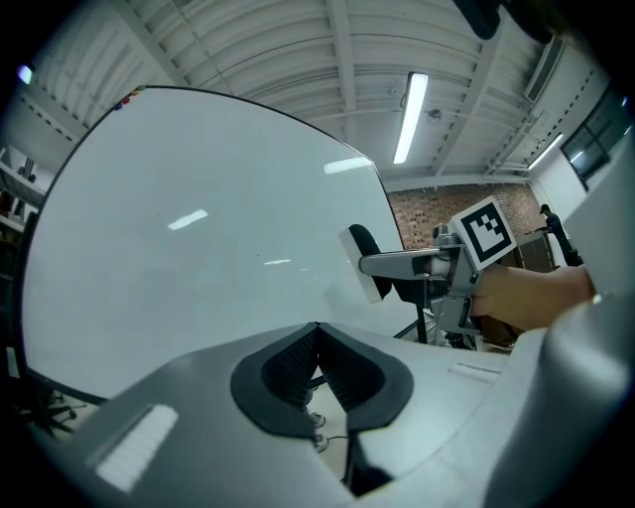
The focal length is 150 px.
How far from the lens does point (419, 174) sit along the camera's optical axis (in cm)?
299.6

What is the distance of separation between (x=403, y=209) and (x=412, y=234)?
595mm

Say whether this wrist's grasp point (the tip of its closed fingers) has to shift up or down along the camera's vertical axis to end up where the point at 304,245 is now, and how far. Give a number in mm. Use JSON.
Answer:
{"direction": "up", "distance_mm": 71}

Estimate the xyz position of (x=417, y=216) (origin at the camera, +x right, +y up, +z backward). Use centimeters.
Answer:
(199.0, 73.2, -266.5)

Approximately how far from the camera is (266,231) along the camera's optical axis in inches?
12.39

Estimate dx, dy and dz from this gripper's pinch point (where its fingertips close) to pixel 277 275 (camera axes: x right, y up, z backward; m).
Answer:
(-0.092, 0.007, -0.188)

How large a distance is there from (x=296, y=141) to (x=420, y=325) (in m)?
0.869

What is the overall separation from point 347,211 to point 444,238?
378mm

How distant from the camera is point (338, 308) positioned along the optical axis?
0.352 metres

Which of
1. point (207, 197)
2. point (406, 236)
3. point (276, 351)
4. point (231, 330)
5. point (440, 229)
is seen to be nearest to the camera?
point (276, 351)

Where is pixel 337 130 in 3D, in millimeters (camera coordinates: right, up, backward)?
(357, 2275, -2310)

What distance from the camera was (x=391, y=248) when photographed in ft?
1.970

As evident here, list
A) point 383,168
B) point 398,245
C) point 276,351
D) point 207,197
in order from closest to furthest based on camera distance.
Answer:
point 276,351 < point 207,197 < point 398,245 < point 383,168

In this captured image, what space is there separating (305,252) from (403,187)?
11.861ft

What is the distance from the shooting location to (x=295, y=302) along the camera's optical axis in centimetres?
30.0

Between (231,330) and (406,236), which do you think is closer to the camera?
(231,330)

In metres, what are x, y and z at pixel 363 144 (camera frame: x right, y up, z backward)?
(0.912, 2.205, -2.579)

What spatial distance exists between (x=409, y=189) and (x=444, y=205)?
86.0 cm

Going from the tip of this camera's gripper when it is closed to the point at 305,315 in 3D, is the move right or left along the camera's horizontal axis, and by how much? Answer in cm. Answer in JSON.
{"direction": "left", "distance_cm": 3.6}

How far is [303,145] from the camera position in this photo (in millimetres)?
499

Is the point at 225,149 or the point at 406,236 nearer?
the point at 225,149

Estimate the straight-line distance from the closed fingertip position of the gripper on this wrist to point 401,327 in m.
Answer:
0.488

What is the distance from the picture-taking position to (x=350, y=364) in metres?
0.068

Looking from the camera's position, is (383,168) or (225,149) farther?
(383,168)

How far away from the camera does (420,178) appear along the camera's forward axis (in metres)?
2.916

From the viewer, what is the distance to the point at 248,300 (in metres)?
0.252

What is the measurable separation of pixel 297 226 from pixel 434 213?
3.328 meters
